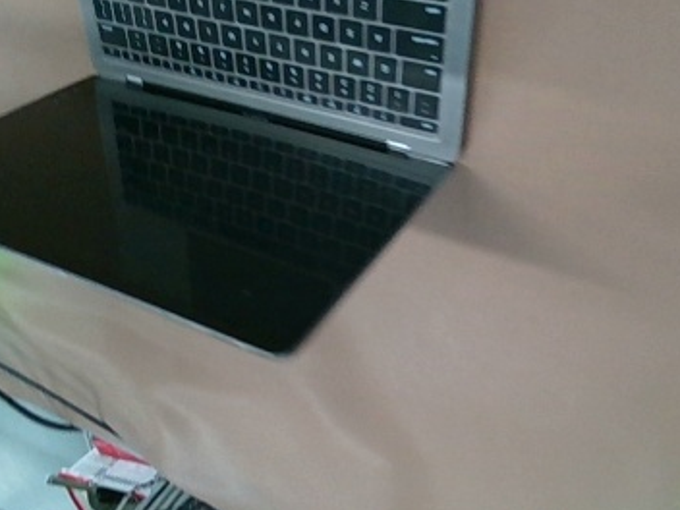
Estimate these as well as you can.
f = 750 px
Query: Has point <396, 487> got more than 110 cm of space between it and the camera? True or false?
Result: False.
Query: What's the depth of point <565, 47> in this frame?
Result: 40.9 cm.
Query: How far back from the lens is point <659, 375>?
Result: 49.7 cm.
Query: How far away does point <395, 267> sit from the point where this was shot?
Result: 55.6 cm.
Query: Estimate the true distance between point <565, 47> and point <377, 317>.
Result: 26.5 cm.
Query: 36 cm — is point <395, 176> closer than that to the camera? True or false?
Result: False.
